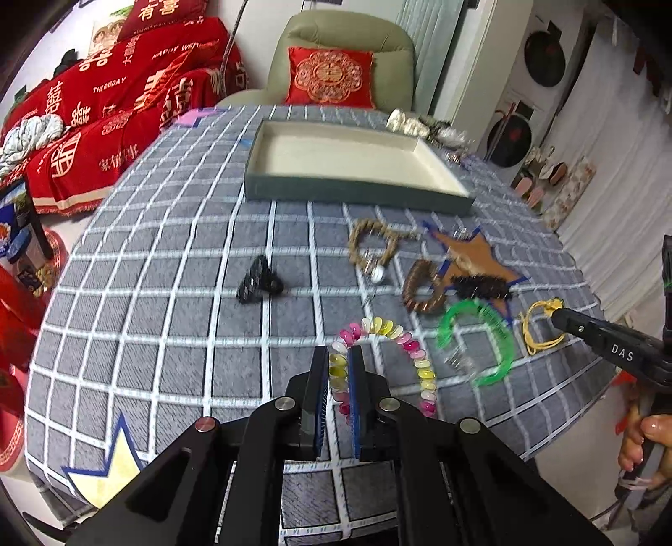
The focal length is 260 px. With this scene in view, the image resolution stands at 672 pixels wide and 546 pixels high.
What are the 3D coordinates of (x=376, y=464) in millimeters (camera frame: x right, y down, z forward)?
(23, 110, 133)

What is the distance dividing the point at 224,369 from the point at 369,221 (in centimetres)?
18.9

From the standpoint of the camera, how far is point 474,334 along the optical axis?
206 mm

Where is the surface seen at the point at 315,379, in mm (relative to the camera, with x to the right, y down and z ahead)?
(-8, 33, 88)

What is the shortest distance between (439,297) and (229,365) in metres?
0.17

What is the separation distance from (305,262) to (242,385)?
11.5 cm

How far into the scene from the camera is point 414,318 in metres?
0.20

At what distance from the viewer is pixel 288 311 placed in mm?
189

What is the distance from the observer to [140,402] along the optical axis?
0.12 metres

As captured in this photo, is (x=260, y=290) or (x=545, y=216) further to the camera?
(x=545, y=216)

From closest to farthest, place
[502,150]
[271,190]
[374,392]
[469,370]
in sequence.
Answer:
1. [374,392]
2. [469,370]
3. [271,190]
4. [502,150]

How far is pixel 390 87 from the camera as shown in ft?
3.36

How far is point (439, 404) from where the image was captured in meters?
0.16

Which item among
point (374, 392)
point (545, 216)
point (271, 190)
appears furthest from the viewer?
point (545, 216)

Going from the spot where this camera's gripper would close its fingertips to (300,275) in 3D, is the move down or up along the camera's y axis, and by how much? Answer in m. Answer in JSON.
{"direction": "up", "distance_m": 0.045}

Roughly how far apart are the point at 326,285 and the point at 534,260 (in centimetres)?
31.5

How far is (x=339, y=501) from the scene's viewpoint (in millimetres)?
115

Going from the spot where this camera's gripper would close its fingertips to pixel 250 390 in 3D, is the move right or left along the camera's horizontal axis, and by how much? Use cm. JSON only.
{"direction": "left", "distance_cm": 5.6}

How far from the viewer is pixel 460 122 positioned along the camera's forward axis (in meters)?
1.10

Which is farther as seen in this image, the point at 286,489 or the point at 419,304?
the point at 419,304

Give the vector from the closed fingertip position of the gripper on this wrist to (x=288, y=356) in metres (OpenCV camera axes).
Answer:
(-0.034, 0.012, 0.038)

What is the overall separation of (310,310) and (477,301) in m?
0.16

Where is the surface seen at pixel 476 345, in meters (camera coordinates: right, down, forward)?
(0.119, 0.050, 0.200)

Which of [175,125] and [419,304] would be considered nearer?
[419,304]

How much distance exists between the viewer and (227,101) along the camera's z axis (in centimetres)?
67.9

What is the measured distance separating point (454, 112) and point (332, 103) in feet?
2.20

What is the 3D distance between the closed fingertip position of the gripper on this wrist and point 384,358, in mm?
61
